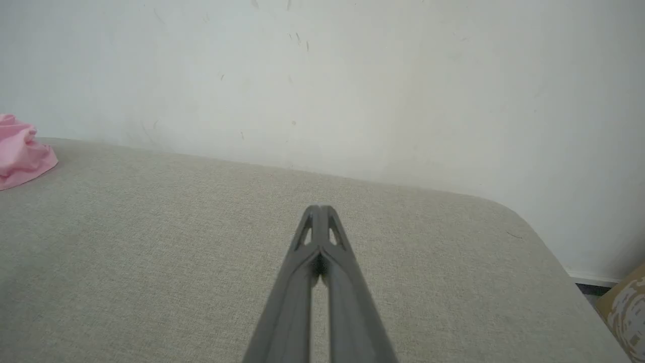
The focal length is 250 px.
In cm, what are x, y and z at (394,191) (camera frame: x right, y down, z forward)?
(12.6, 2.0, 42.6)

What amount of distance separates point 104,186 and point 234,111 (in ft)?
0.931

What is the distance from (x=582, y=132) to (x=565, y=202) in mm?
178

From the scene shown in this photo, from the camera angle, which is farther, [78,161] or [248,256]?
[78,161]

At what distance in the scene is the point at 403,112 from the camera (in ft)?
1.615

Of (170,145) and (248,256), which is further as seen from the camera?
(170,145)

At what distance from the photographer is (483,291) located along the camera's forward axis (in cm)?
26.7

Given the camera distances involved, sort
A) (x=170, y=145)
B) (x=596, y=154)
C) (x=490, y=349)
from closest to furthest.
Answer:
(x=490, y=349) < (x=596, y=154) < (x=170, y=145)

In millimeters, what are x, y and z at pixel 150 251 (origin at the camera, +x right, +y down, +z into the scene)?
(-181, 77, 261)

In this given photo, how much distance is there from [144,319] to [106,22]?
1.962 ft

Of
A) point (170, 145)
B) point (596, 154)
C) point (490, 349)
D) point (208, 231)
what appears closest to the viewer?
point (490, 349)

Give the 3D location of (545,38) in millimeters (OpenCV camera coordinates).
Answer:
(365, -230, 385)

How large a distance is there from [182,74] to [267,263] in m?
0.470

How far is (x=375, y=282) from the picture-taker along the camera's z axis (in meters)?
0.260

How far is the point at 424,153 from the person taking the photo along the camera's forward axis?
1.750 feet

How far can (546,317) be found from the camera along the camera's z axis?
0.251 m

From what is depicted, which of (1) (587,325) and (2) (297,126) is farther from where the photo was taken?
(2) (297,126)

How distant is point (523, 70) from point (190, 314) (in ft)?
1.943

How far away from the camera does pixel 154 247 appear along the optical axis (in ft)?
0.874

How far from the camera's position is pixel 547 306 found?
0.862ft

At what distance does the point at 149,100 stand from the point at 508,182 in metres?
0.836

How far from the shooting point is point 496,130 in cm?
48.3

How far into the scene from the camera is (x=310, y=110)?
52.2 centimetres
